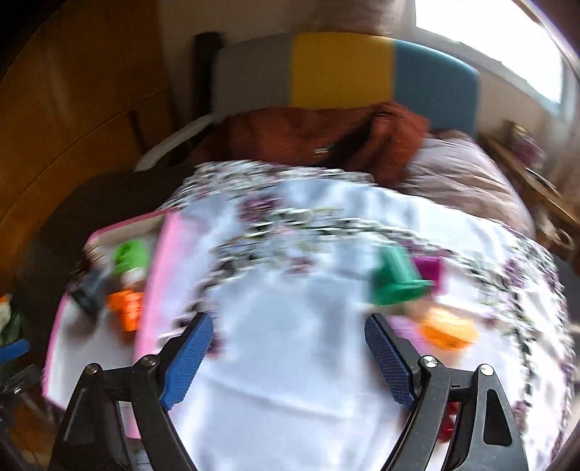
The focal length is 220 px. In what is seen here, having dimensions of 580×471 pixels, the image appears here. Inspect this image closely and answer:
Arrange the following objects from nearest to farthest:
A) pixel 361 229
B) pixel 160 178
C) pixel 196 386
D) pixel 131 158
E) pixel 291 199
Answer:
pixel 196 386 < pixel 361 229 < pixel 291 199 < pixel 160 178 < pixel 131 158

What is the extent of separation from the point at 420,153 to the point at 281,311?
1.807ft

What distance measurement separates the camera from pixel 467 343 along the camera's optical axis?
0.524ft

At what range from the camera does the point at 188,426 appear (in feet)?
0.45

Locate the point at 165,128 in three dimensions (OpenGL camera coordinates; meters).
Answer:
(-0.769, 0.784, -1.075)

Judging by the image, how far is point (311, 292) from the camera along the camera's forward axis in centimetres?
23.0

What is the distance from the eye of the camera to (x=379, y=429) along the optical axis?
137 mm

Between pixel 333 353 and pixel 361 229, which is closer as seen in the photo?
pixel 333 353

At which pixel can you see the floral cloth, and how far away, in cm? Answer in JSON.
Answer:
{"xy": [290, 391], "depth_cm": 16.7}

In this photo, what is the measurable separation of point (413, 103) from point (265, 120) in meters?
0.53

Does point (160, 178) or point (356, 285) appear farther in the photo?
point (160, 178)

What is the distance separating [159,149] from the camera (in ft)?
2.07

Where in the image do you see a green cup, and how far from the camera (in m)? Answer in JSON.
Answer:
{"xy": [395, 281], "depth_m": 0.203}

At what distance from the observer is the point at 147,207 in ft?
1.18

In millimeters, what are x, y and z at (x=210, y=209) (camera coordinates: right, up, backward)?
(-121, 68, -327)

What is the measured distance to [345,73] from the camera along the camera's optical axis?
58.2 cm

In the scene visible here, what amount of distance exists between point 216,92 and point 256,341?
1.01 m

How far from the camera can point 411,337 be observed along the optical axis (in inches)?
6.67

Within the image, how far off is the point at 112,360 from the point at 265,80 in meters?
0.95
